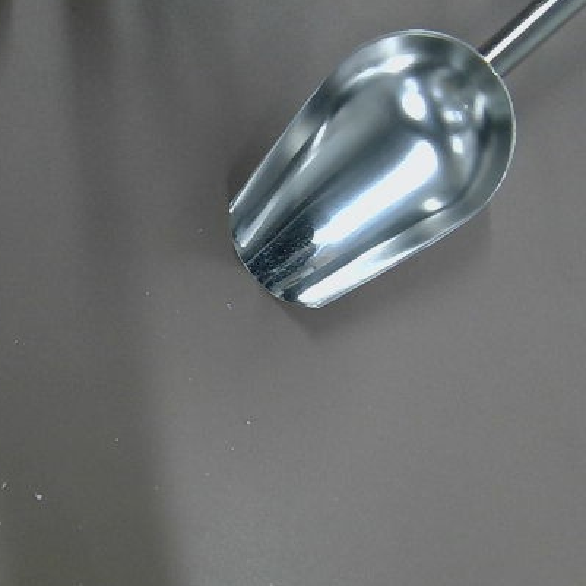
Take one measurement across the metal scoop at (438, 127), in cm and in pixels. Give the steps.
Real size ≈ 9.2 cm
Edge pixels: (357, 52), (500, 185)
Apparent size = √((500 − 357)² + (185 − 52)²) = 195 px
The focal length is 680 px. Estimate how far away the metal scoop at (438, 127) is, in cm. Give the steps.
Distance from the camera = focal length × real size ÷ apparent size = 680 × 9.2 ÷ 195 = 32.1 cm
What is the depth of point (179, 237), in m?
0.36
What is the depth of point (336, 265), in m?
0.34
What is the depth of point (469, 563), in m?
0.35
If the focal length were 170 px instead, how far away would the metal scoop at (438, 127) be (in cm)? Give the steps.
Distance from the camera = focal length × real size ÷ apparent size = 170 × 9.2 ÷ 195 = 8.0 cm
